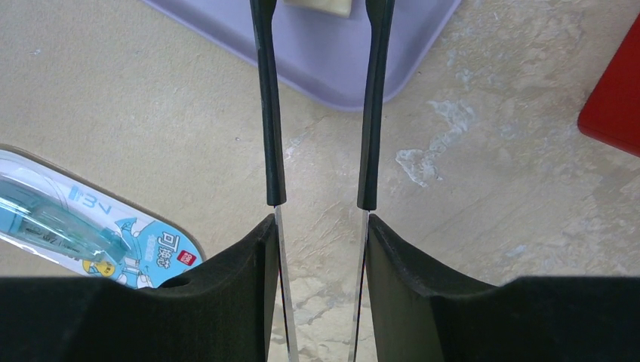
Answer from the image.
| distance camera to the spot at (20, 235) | 20.8 cm |
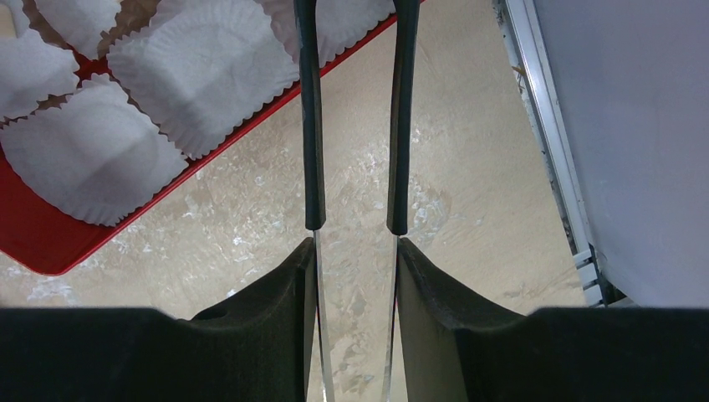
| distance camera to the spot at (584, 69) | 22.7 cm |
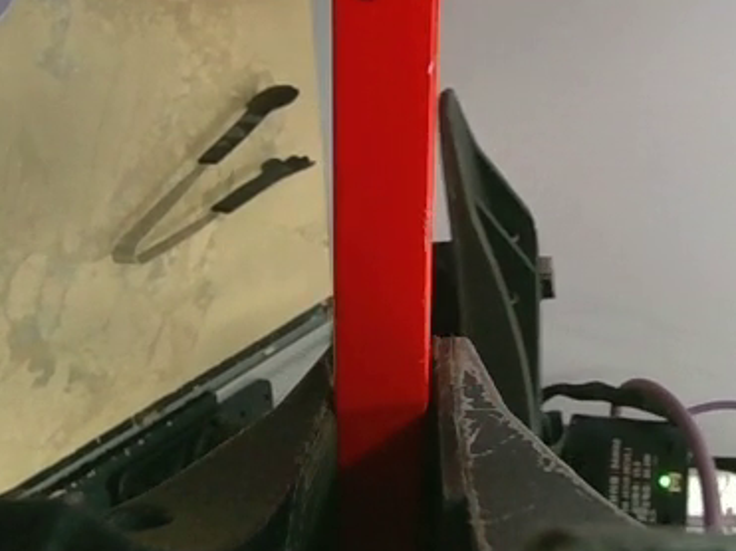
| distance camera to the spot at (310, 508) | 7.8 cm |
